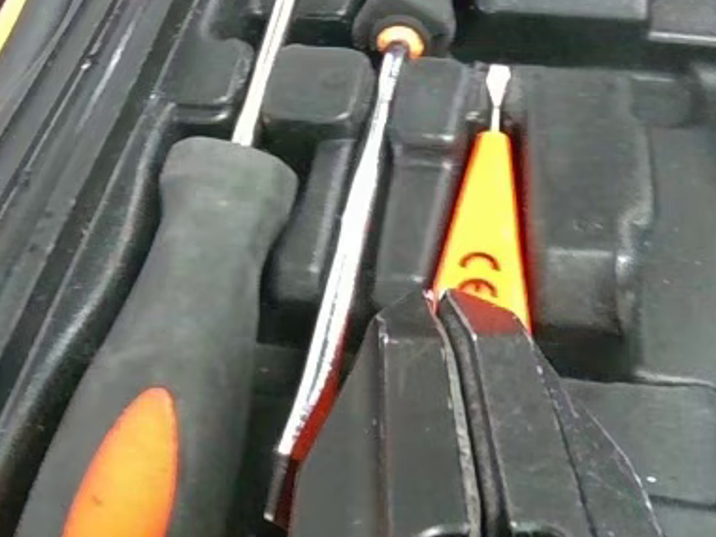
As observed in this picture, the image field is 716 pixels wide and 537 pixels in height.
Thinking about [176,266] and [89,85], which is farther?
[89,85]

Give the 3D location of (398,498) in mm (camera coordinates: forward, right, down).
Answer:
(69, 4, 21)

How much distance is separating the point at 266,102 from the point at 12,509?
6.9 centimetres

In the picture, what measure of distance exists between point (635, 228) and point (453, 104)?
0.035m

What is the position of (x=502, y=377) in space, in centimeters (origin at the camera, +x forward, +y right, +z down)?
(10.1, 2.0, 1.5)

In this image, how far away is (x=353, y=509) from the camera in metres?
0.071

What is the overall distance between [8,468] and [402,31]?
9.3 centimetres

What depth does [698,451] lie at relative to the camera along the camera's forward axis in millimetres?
95

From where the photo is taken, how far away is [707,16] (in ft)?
0.466

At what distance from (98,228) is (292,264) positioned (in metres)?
0.029

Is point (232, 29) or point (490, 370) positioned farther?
point (232, 29)

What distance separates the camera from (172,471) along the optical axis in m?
0.077

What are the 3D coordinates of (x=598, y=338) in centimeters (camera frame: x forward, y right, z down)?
(9.9, 3.2, 0.9)

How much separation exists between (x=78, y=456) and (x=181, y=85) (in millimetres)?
69

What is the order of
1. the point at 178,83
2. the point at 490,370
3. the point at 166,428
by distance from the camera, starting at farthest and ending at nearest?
the point at 178,83, the point at 490,370, the point at 166,428

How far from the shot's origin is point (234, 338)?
0.092 meters

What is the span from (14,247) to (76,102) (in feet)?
0.092

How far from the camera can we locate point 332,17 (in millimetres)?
139

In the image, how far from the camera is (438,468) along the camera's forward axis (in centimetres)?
7.4

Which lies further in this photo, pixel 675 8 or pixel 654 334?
pixel 675 8

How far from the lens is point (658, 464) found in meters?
0.092

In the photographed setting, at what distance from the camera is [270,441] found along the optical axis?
3.92 inches

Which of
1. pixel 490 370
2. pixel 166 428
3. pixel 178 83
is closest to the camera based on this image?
pixel 166 428
